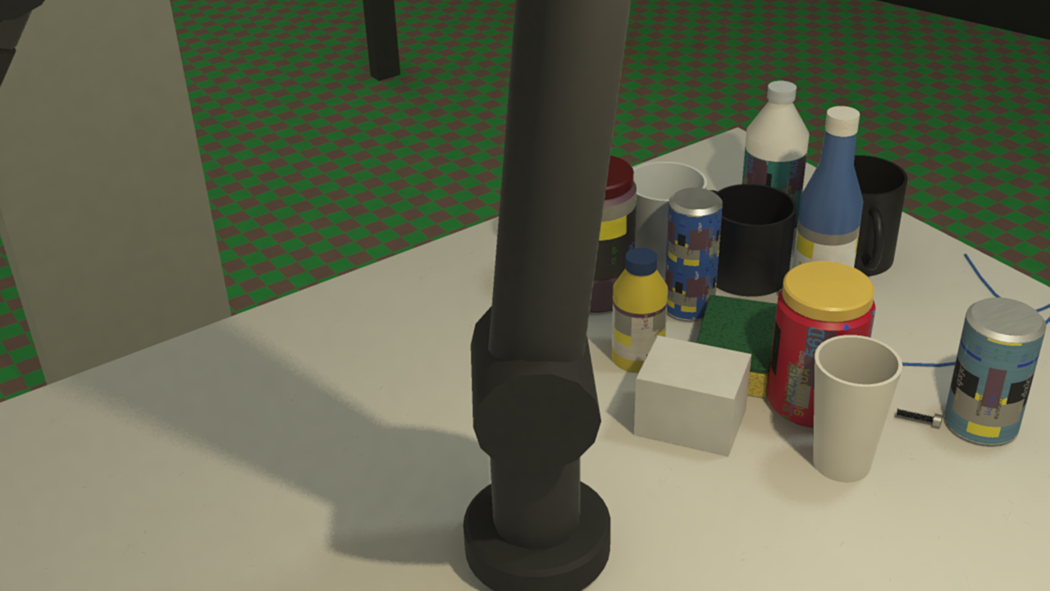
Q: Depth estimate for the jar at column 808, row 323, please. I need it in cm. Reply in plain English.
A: Around 107 cm.
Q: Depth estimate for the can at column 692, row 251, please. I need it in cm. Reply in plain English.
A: Around 123 cm.
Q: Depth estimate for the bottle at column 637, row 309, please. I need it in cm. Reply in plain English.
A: Around 117 cm.
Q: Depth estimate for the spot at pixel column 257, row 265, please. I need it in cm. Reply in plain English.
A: Around 265 cm.
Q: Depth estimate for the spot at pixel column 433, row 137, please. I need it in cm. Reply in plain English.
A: Around 313 cm.
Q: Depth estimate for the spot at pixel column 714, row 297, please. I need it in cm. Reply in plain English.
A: Around 125 cm.
